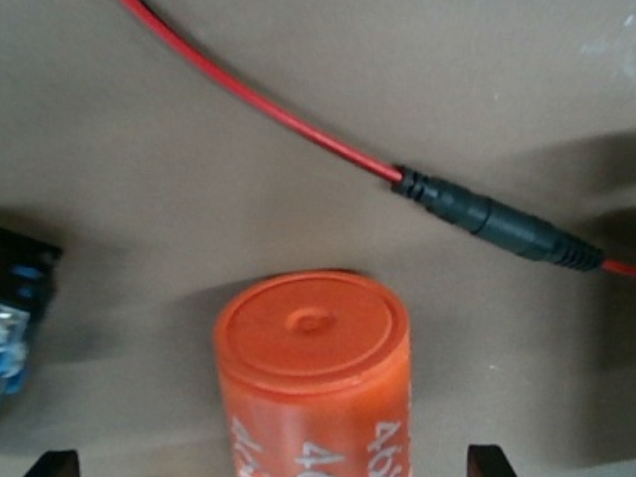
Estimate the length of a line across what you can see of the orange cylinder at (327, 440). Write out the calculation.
True span ≈ 4.2 cm
Edges: (231, 441), (408, 440)
Span in the image = √((408 - 231)² + (441 - 440)²) = 177 px
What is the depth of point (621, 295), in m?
0.185
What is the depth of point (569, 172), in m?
0.167
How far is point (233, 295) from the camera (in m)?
0.176
